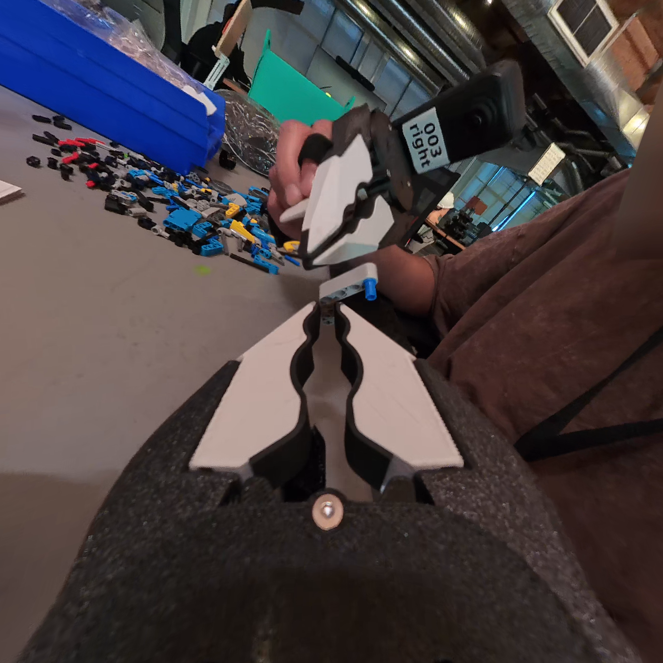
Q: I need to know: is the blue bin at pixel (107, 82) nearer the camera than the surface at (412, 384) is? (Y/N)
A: N
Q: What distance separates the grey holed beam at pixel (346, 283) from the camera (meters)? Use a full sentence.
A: The grey holed beam at pixel (346, 283) appears at a camera distance of 0.127m.
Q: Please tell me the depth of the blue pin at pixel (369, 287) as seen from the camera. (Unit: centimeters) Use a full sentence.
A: The blue pin at pixel (369, 287) appears at a camera distance of 11.9cm.
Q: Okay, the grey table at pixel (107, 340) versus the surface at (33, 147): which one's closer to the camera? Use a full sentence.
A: Measured from the camera, the closer of the grey table at pixel (107, 340) and the surface at (33, 147) is the grey table at pixel (107, 340).
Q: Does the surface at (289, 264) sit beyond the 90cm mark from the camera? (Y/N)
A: N
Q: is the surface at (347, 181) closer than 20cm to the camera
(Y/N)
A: Y
